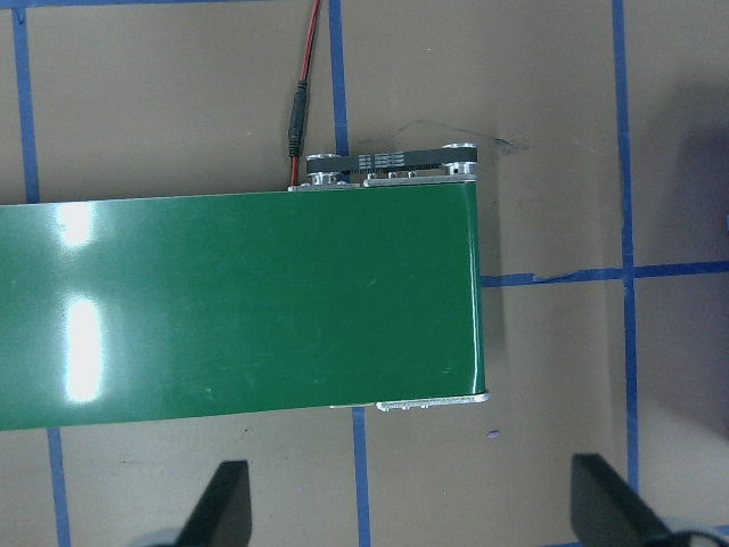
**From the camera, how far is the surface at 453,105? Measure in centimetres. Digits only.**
43.2

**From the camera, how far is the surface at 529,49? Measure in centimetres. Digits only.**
43.4

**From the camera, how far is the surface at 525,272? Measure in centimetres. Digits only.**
44.3

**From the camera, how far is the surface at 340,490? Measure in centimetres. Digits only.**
44.0

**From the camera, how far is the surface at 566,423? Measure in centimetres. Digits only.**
45.4

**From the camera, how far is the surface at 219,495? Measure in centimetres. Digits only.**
12.3

